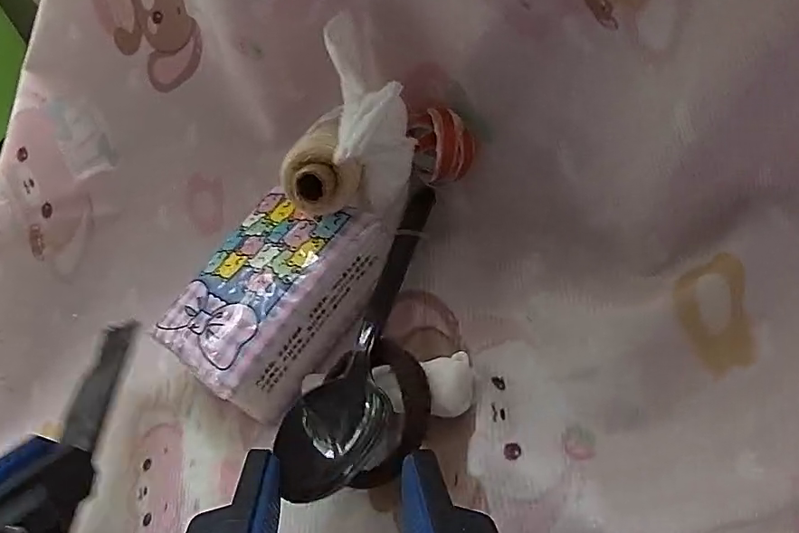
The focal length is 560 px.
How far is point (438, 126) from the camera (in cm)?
16.9
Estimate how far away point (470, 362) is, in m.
0.16
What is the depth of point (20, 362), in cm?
24.0
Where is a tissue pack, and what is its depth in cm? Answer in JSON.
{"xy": [285, 282], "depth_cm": 16.9}
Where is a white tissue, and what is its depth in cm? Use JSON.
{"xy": [375, 139], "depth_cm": 16.0}
